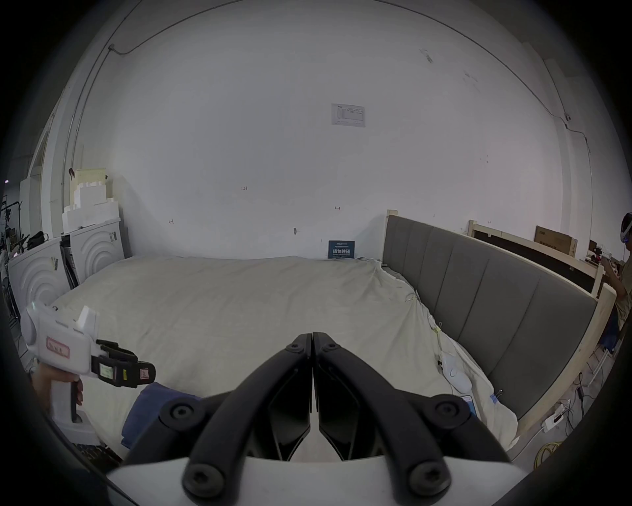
Find the distance between point <247, 252> and point <168, 342>. Give it in cm.
Answer:
87.5 centimetres.
Which is farther from the spot the photo was taken from, point <168, 342> or point <223, 187>?
Answer:
Point <223, 187>.
Depth estimate for point <405, 250>, please. Give it in cm.
Answer:
84.4 centimetres.
I want to know how far point <343, 154> is from the camera. Give it in cm.
Answer:
107.9 centimetres.
Camera distance of point <247, 252> (cm)?
Answer:
123.8 centimetres.
Is point <253, 244> nearer than 60 centimetres to the camera or not? (yes/no)
Answer:
No.
i need the depth for point <309, 119>
Give it in cm.
Answer:
100.2 centimetres.
